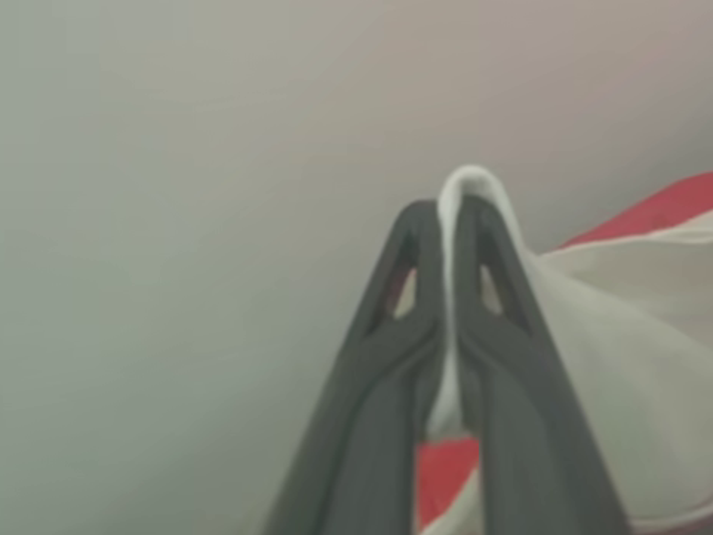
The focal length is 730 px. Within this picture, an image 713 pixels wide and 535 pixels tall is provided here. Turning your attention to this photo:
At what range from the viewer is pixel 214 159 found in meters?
0.352

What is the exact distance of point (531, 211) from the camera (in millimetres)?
401

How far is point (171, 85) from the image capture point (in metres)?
0.330

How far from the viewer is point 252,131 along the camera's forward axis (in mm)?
348

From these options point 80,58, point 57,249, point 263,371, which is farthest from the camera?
point 263,371

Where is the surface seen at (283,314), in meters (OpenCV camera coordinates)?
(-0.037, 0.024, 0.406)

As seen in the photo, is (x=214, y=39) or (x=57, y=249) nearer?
(x=214, y=39)

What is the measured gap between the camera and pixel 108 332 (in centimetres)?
39.2

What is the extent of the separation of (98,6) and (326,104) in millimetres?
104

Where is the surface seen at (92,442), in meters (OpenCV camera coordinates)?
(-0.138, 0.091, 0.427)

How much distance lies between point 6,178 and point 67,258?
46 mm

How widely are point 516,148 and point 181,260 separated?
0.588 ft

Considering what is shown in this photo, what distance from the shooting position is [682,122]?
15.32 inches

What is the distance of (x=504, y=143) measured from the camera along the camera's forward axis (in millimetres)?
375

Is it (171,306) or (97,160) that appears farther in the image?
(171,306)

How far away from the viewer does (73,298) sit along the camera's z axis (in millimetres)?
379

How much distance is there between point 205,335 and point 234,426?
0.065m

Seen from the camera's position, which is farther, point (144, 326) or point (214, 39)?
point (144, 326)

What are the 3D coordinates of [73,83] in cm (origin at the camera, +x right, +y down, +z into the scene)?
(-11.9, -7.9, 32.3)

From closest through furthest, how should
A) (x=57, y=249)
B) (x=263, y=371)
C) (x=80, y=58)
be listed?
(x=80, y=58)
(x=57, y=249)
(x=263, y=371)

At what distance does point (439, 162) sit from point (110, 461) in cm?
24.4

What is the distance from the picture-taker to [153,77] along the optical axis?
0.327m

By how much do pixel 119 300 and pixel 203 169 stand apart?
80 mm
